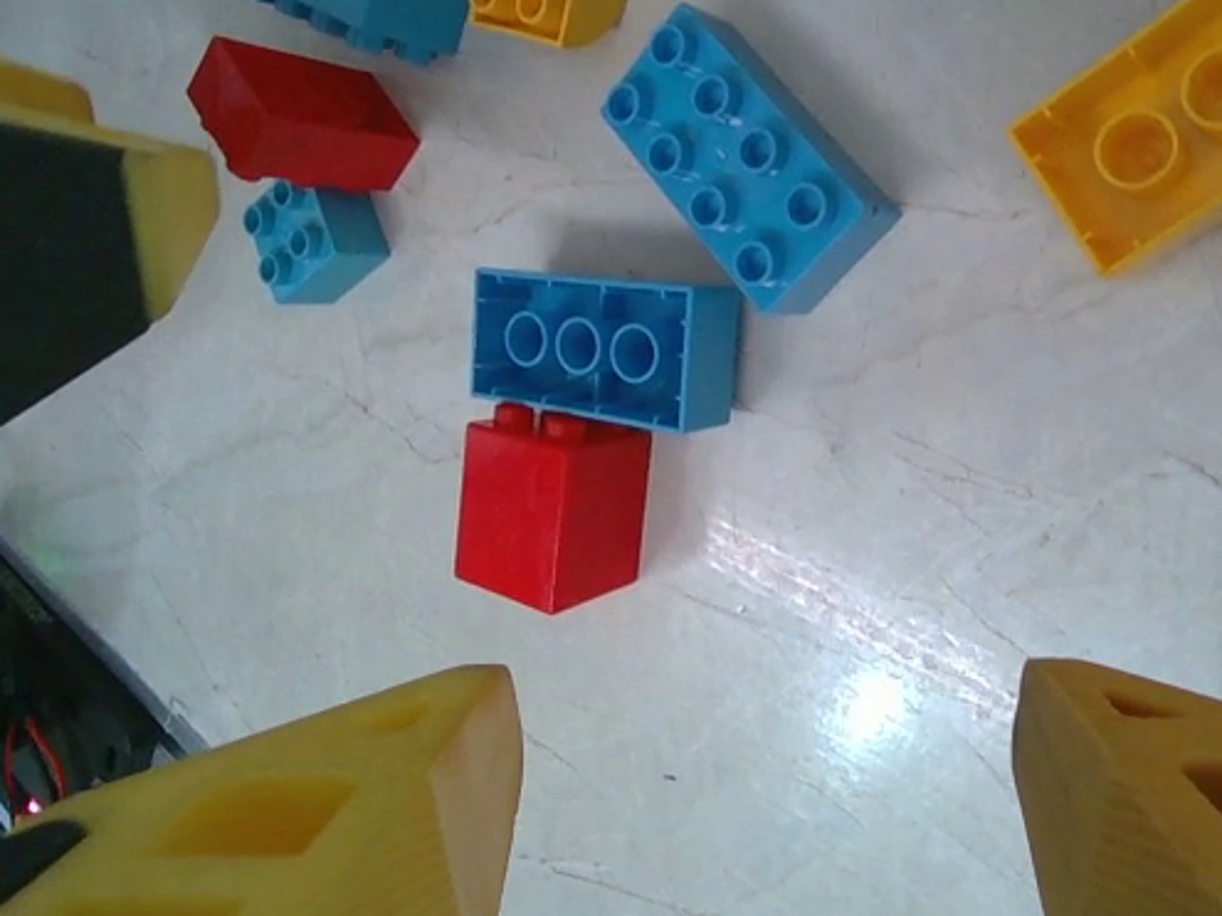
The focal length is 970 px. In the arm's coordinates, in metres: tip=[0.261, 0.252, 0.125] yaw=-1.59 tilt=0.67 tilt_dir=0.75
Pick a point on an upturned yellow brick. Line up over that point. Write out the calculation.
Upturned yellow brick: at (1198, 109)
Where the gripper would land: (1040, 528)
Gap right in the image ≈ 0.032 m
Gap up in the image ≈ 0.074 m
Image right, in the arm's axes = (cos(yaw), sin(yaw)) = (cos(-1.59), sin(-1.59)) = (-0.019, -1.000)
Image up, in the arm's axes = (-sin(yaw), cos(yaw)) = (1.000, -0.019)
Move = gap right * image right + gap up * image up = 0.032 * (-0.019, -1.000) + 0.074 * (1.000, -0.019) = (0.073, -0.033) m
New position = tip + move = (0.261, 0.252) + (0.073, -0.033) = (0.334, 0.219) m
Distance to move = sqrt(0.073^2 + (-0.033)^2) = 0.080 m
Already lined up (within 0.02 m)? 0.080 >= 0.02, so no
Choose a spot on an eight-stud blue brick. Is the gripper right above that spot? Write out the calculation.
Eight-stud blue brick: at (749, 159)
Where the gripper would land: (1040, 528)
Gap right in the image ≈ -0.052 m
Gap up in the image ≈ 0.075 m
Image right, in the arm's axes = (cos(yaw), sin(yaw)) = (cos(-1.59), sin(-1.59)) = (-0.019, -1.000)
Image up, in the arm's axes = (-sin(yaw), cos(yaw)) = (1.000, -0.019)
Move = gap right * image right + gap up * image up = -0.052 * (-0.019, -1.000) + 0.075 * (1.000, -0.019) = (0.076, 0.051) m
New position = tip + move = (0.261, 0.252) + (0.076, 0.051) = (0.337, 0.303) m
Distance to move = sqrt(0.076^2 + 0.051^2) = 0.092 m
Lined up (within 0.02 m)? 0.092 >= 0.02, so no
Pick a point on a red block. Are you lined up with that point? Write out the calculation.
Red block: at (556, 509)
Where the gripper would land: (1040, 528)
Gap right in the image ≈ -0.099 m
Gap up in the image ≈ 0.002 m
Image right, in the arm's axes = (cos(yaw), sin(yaw)) = (cos(-1.59), sin(-1.59)) = (-0.019, -1.000)
Image up, in the arm's axes = (-sin(yaw), cos(yaw)) = (1.000, -0.019)
Move = gap right * image right + gap up * image up = -0.099 * (-0.019, -1.000) + 0.002 * (1.000, -0.019) = (0.004, 0.099) m
New position = tip + move = (0.261, 0.252) + (0.004, 0.099) = (0.265, 0.351) m
Distance to move = sqrt(0.004^2 + 0.099^2) = 0.099 m
Lined up (within 0.02 m)? 0.099 >= 0.02, so no
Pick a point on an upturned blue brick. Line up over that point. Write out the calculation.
Upturned blue brick: at (608, 351)
Where the gripper would land: (1040, 528)
Gap right in the image ≈ -0.092 m
Gap up in the image ≈ 0.036 m
Image right, in the arm's axes = (cos(yaw), sin(yaw)) = (cos(-1.59), sin(-1.59)) = (-0.019, -1.000)
Image up, in the arm's axes = (-sin(yaw), cos(yaw)) = (1.000, -0.019)
Move = gap right * image right + gap up * image up = -0.092 * (-0.019, -1.000) + 0.036 * (1.000, -0.019) = (0.038, 0.091) m
New position = tip + move = (0.261, 0.252) + (0.038, 0.091) = (0.299, 0.343) m
Distance to move = sqrt(0.038^2 + 0.091^2) = 0.099 m
Already lined up (within 0.02 m)? 0.099 >= 0.02, so no
